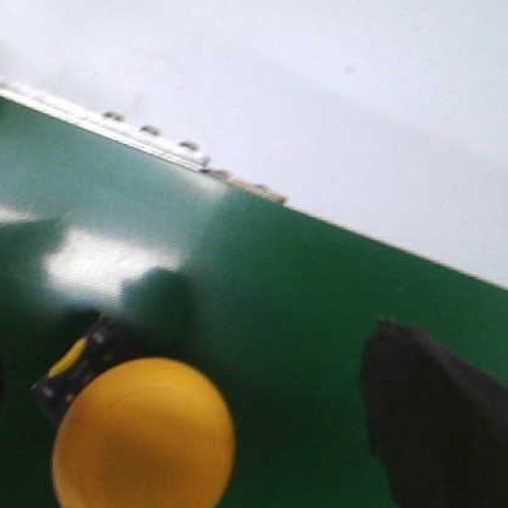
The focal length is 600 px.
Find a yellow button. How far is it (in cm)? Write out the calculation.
Location: (143, 452)
Endpoints: (53, 452), (234, 452)
Span in the image = 234 - 53 = 181 px
Actual span ≈ 4.2 cm
Depth = focal length × actual span / span in the image = 600 × 4.2 / 181 = 13.9 cm
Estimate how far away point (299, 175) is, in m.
0.29
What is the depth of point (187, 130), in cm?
27.5
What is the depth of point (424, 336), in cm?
10.2
